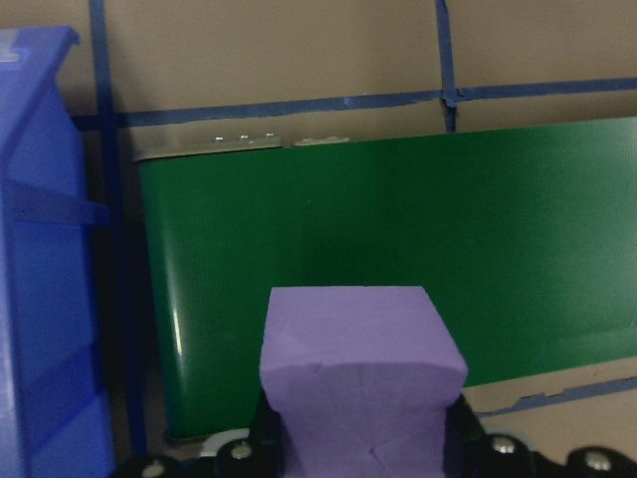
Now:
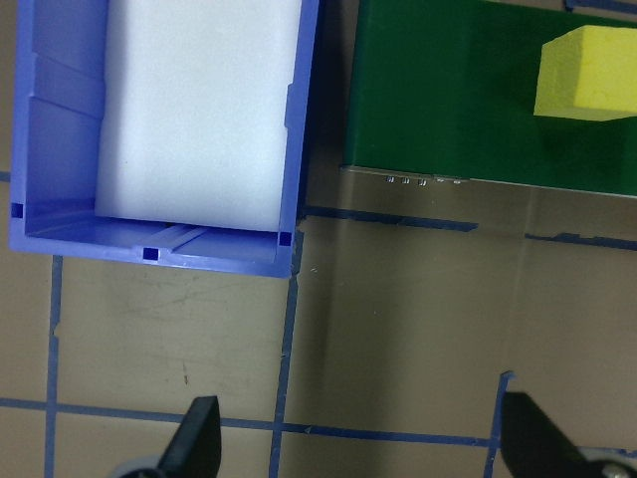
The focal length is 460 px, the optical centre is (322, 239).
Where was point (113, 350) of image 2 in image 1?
out of view
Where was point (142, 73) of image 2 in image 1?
out of view
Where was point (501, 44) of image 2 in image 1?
[362, 203]
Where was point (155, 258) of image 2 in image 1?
out of view
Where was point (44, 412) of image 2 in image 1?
out of view
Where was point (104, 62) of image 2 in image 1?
out of view
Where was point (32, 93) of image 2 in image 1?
out of view
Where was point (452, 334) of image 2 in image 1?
out of view
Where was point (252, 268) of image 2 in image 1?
out of view
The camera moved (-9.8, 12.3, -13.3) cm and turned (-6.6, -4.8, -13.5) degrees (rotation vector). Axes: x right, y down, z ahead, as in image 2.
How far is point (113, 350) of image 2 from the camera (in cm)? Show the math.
Same point in image 1: out of view, so can't triangulate
Estimated depth ≈ 48.3 cm
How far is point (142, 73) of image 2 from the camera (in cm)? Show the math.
Same point in image 1: out of view, so can't triangulate
Estimated depth ≈ 41.5 cm
